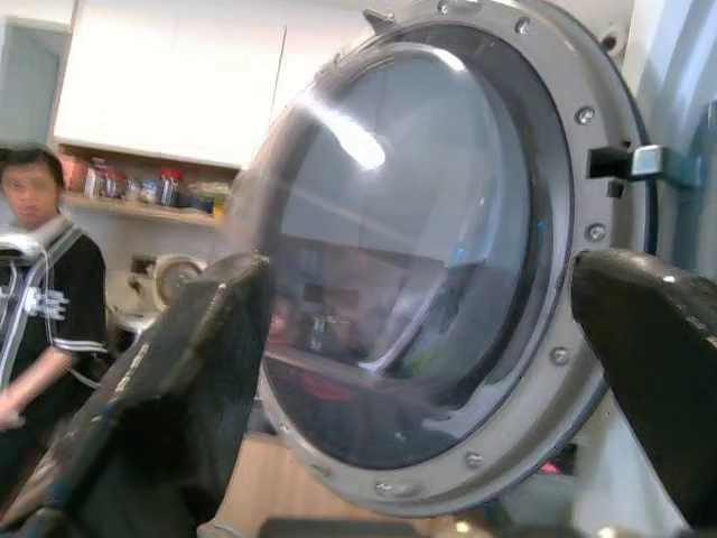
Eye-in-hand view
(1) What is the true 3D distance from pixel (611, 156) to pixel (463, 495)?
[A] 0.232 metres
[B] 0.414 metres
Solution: [A]
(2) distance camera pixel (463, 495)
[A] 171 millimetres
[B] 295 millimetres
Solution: [B]
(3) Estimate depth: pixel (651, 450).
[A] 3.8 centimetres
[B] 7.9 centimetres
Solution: [B]
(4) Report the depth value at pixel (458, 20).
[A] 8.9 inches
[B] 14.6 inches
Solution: [B]
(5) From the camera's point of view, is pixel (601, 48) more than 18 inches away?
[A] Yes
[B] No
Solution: [B]
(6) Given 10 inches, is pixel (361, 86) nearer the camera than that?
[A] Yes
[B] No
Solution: [B]
